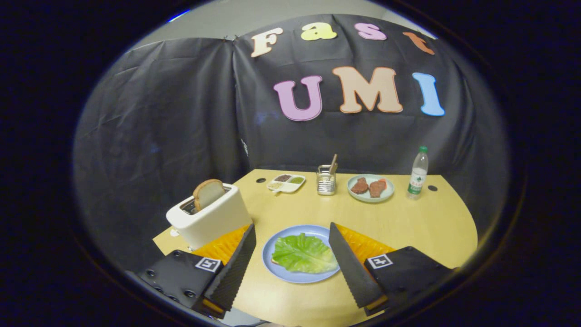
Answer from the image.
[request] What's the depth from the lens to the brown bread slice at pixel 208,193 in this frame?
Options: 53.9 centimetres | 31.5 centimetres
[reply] 31.5 centimetres
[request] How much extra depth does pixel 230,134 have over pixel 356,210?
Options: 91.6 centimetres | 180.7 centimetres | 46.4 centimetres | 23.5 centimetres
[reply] 46.4 centimetres
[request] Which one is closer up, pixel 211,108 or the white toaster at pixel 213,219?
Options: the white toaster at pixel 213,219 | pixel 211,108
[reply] the white toaster at pixel 213,219
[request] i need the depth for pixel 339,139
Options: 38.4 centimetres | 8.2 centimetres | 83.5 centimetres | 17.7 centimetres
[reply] 83.5 centimetres
